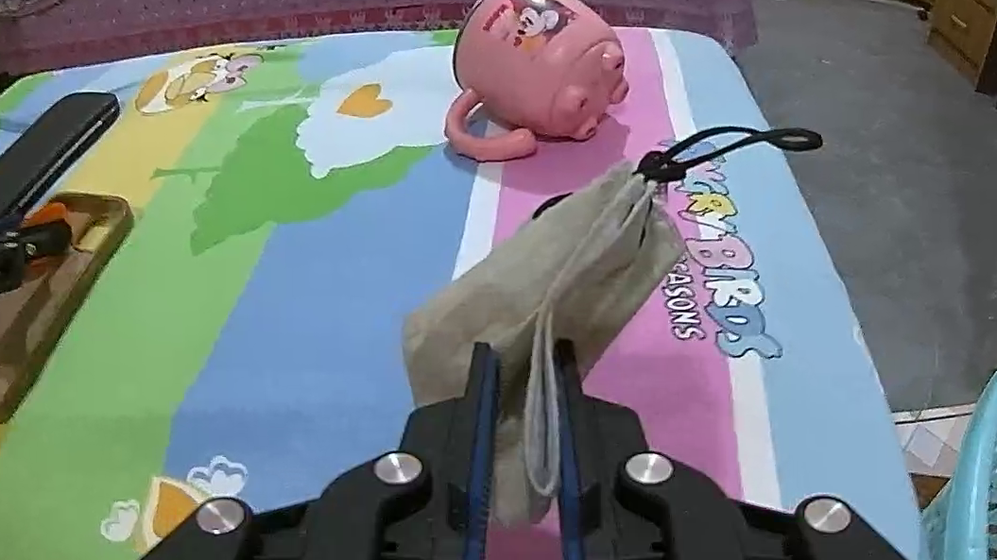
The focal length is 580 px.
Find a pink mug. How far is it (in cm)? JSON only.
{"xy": [535, 56], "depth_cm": 27.5}
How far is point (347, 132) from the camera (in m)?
0.326
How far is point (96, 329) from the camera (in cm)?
21.3
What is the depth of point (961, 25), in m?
1.487
